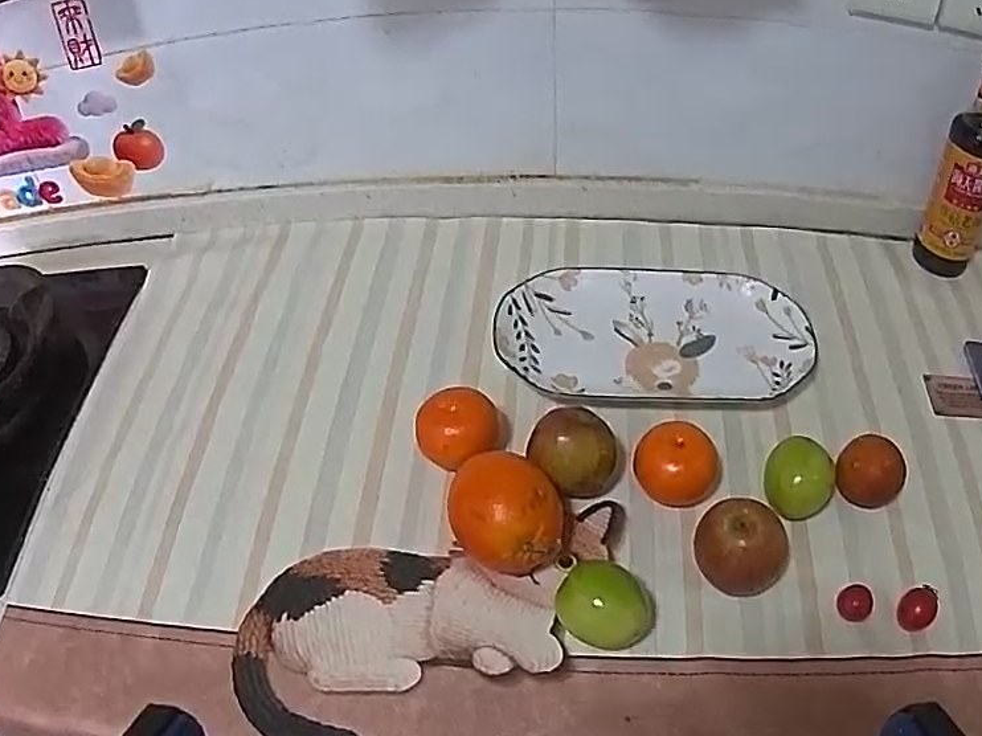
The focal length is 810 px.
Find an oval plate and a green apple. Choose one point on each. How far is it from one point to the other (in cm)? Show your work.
Oval plate: pixel (654, 355), depth ≈ 68.1 cm
Green apple: pixel (604, 604), depth ≈ 50.6 cm
Offset in the image plane ≈ 19.1 cm
Depth offset = 68.1 - 50.6 = 17.5 cm
Distance = sqrt(offset in the image plane^2 + depth offset^2) = sqrt(19.1^2 + 17.5^2) = 25.9 cm
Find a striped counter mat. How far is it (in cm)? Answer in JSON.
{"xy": [297, 392], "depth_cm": 67.3}
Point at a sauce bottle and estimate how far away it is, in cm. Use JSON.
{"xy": [965, 183], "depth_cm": 67.0}
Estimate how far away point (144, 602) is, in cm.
55.2
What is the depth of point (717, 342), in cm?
69.0
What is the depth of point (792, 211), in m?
0.79
